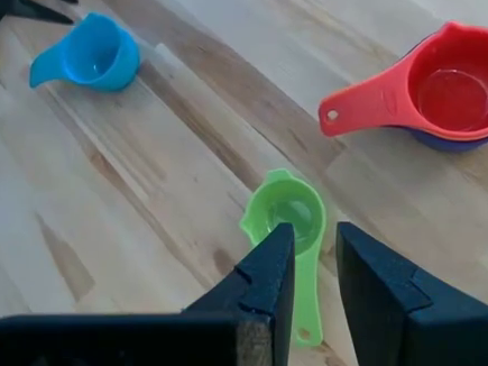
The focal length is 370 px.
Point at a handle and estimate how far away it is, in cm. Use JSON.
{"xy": [307, 337], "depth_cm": 28.8}
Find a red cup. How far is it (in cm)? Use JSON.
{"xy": [452, 93], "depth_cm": 28.6}
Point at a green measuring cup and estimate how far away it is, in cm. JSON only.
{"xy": [285, 201], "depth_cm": 31.4}
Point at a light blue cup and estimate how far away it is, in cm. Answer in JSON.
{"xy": [93, 57], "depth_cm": 39.1}
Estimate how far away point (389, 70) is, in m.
0.259
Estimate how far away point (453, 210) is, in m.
0.290
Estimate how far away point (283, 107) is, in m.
0.343
